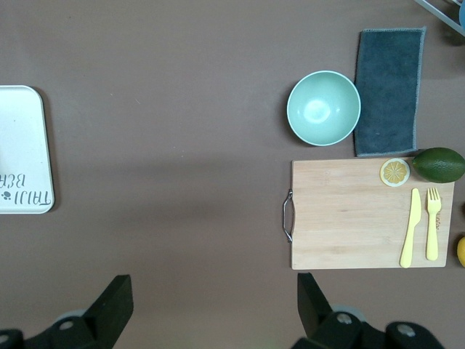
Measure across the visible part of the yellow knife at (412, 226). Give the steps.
Actual size ≈ 16.6 cm
Edges: (405, 267), (418, 192)
Size in pixels = √((418 - 405)² + (267 - 192)²) = 76 px
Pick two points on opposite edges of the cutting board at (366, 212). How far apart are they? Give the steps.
Actual size ≈ 32.4 cm
Edges: (294, 214), (450, 211)
Size in pixels = √((450 - 294)² + (214 - 211)²) = 156 px
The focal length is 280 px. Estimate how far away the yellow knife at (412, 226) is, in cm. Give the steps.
Depth = focal length × actual size / size in pixels = 280 × 16.6 / 76 = 61.2 cm
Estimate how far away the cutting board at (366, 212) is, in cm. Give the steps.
Depth = focal length × actual size / size in pixels = 280 × 32.4 / 156 = 58.2 cm
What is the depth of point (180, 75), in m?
0.553
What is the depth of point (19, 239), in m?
0.617
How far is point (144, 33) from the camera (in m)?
0.541
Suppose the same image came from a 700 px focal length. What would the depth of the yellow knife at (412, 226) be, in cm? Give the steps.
Depth = focal length × actual size / size in pixels = 700 × 16.6 / 76 = 152.9 cm
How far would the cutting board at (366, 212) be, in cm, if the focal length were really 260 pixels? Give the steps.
Depth = focal length × actual size / size in pixels = 260 × 32.4 / 156 = 54.0 cm
